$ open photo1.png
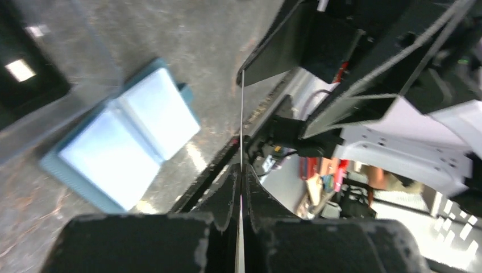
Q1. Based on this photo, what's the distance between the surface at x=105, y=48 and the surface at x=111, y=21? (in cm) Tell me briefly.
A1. Close to 3 cm.

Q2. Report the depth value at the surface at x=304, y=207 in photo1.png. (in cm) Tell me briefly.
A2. Around 79 cm.

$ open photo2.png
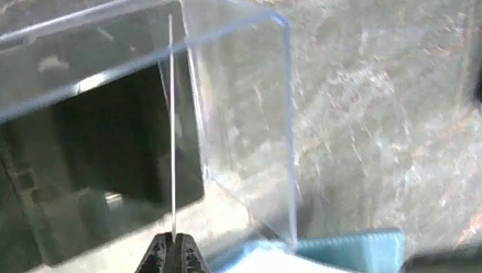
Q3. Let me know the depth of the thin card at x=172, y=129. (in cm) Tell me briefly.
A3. Estimated at 20 cm.

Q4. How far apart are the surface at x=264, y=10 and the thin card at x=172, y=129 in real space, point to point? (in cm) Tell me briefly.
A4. It's about 6 cm.

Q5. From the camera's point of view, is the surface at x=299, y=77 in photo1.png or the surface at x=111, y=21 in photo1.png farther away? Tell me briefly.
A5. The farther one is the surface at x=299, y=77 in photo1.png.

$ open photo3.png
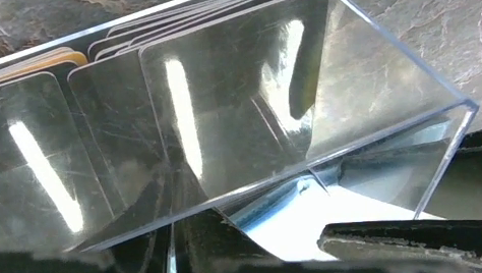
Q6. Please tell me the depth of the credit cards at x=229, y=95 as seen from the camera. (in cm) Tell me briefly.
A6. Approximately 13 cm.

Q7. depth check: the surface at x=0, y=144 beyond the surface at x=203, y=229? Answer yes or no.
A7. yes

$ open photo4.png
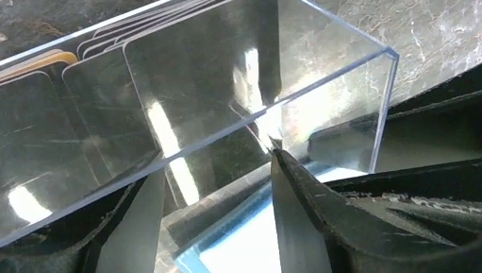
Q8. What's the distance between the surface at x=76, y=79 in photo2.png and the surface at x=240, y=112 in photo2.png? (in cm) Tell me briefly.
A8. About 8 cm.

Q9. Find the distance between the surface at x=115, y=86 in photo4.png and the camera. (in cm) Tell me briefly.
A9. It's roughly 13 cm from the lens.

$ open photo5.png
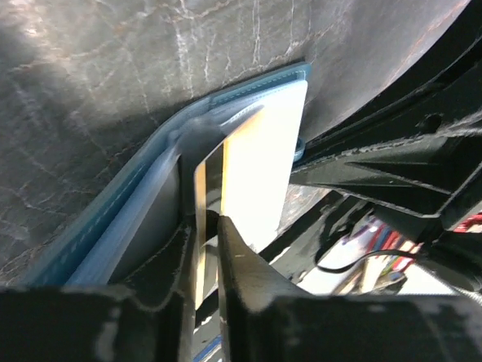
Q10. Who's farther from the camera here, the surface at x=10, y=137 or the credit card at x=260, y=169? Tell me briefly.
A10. It would be the credit card at x=260, y=169.

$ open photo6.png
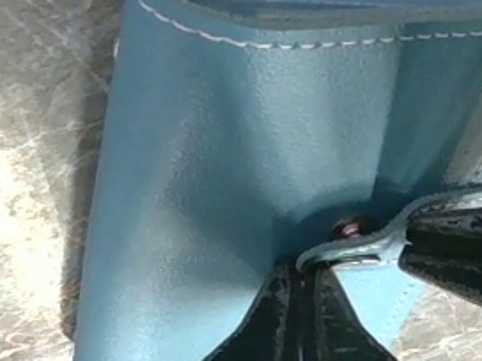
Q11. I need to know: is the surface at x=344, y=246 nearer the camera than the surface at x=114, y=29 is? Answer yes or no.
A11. no

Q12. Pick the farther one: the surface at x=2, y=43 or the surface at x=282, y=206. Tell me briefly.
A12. The surface at x=282, y=206 is further.

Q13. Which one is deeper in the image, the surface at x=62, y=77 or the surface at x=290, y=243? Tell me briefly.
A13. The surface at x=290, y=243.

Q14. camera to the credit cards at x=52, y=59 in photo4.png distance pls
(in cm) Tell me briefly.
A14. I'd estimate 12 cm.

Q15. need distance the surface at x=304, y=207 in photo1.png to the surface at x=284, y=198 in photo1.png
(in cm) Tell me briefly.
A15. That's roughly 16 cm.

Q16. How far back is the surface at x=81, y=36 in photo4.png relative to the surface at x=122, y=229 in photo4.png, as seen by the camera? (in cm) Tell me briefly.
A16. The surface at x=81, y=36 in photo4.png is farther by 4 cm.

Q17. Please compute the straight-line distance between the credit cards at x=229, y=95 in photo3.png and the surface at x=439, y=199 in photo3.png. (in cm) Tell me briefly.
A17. Straight line: 8 cm.

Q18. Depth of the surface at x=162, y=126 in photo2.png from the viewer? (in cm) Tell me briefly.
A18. Maybe 20 cm.

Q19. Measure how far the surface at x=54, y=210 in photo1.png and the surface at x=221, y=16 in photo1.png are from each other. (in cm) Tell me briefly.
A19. About 31 cm apart.

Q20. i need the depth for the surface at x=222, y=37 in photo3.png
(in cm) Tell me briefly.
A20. The surface at x=222, y=37 in photo3.png sits about 12 cm away.

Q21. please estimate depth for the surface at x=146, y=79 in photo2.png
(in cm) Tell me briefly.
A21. Somewhere near 19 cm.

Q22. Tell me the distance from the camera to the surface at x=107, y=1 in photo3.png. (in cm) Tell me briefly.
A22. 11 cm.

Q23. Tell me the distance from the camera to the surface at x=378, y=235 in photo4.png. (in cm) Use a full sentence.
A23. The camera is 8 cm from the surface at x=378, y=235 in photo4.png.

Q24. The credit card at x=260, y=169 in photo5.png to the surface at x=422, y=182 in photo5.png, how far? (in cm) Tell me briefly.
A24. Just about 8 cm.

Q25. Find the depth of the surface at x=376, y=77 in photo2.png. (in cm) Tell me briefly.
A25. It's about 27 cm away.

